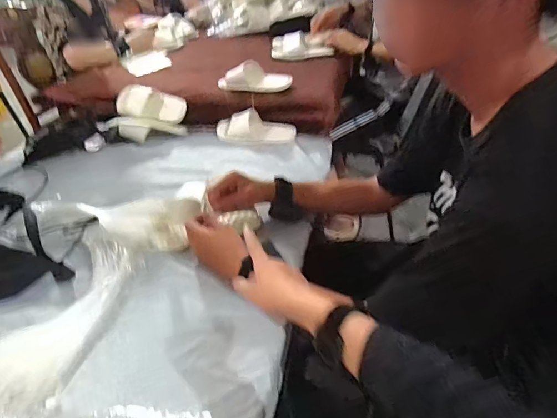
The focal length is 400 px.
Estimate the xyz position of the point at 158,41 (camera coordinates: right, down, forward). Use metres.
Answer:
(-0.459, -0.637, 1.516)

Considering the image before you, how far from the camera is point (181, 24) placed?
168.9cm

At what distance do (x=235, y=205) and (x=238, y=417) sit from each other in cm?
39.2

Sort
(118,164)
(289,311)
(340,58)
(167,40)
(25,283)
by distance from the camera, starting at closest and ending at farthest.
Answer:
1. (289,311)
2. (25,283)
3. (118,164)
4. (340,58)
5. (167,40)

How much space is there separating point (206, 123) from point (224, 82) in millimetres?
129

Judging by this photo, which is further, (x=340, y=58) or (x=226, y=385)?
(x=340, y=58)

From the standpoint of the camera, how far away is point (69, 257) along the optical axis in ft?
2.491

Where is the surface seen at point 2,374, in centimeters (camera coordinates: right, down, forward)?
(-41.9, 25.0, 58.8)

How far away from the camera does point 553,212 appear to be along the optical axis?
57.1cm

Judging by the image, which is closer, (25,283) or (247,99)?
(25,283)

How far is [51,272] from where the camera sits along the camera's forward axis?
0.742m

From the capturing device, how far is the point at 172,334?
2.123ft

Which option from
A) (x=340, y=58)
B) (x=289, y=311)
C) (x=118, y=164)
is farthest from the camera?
(x=340, y=58)

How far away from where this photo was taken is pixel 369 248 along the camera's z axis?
3.121 ft

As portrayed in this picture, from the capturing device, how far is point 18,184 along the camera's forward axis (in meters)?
0.967

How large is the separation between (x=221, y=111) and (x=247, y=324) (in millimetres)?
711

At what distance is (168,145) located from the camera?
114.2 cm

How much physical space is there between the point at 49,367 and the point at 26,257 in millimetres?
251

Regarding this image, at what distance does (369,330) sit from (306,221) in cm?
45.8

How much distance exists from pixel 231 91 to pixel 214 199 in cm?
48.5

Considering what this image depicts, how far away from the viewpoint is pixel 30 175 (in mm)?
1001

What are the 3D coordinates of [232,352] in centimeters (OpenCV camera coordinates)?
(-7.2, 22.2, 62.0)

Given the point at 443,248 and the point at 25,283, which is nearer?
the point at 443,248
